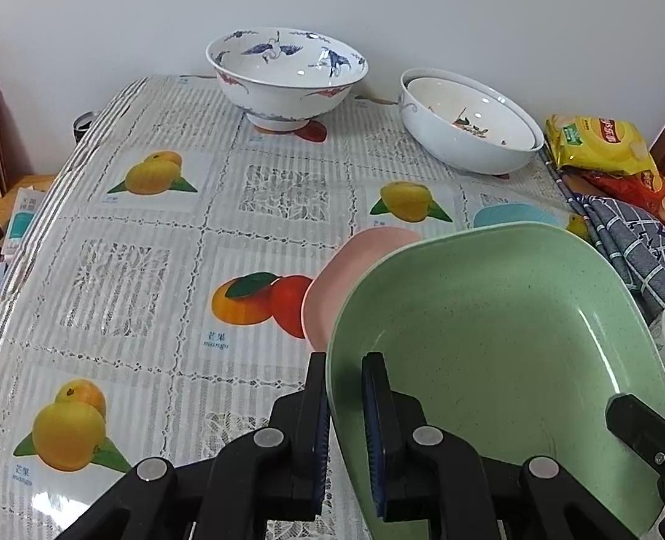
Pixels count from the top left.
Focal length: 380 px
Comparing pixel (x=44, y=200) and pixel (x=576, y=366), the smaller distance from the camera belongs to pixel (x=576, y=366).
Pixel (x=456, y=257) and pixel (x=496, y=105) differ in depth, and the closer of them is pixel (x=456, y=257).
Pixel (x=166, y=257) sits 274 mm from the camera.
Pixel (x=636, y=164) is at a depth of 411 mm.
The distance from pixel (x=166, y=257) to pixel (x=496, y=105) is 465 mm.
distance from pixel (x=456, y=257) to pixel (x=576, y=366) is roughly 77 mm
